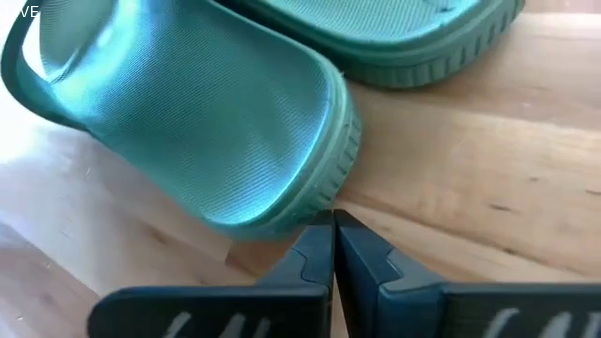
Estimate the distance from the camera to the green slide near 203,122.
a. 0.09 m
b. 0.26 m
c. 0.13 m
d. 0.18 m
c.

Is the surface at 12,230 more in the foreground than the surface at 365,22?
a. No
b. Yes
a.

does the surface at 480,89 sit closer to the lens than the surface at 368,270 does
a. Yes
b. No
b.

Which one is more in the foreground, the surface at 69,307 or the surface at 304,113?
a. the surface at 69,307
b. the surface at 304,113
b.

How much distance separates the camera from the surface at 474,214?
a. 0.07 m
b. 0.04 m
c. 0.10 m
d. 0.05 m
c.

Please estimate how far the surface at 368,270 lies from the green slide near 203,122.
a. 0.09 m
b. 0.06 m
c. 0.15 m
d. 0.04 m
a.

